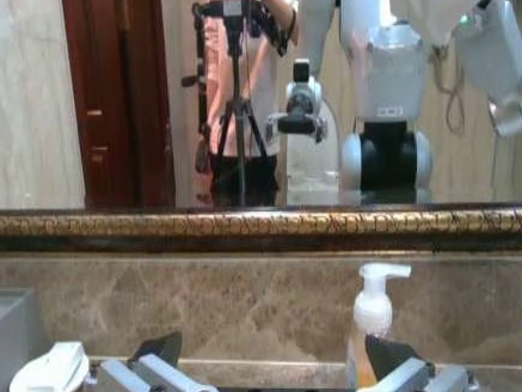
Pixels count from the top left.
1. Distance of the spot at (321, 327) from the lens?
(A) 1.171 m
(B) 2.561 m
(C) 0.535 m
C
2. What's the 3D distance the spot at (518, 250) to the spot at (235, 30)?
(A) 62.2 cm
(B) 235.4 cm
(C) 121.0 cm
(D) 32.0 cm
C
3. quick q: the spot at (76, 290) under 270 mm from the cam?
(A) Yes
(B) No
B
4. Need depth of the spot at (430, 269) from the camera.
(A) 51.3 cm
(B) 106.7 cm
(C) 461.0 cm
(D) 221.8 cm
A
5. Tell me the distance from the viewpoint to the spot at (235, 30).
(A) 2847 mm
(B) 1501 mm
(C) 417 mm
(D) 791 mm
B
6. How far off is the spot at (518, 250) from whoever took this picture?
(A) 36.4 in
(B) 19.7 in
B
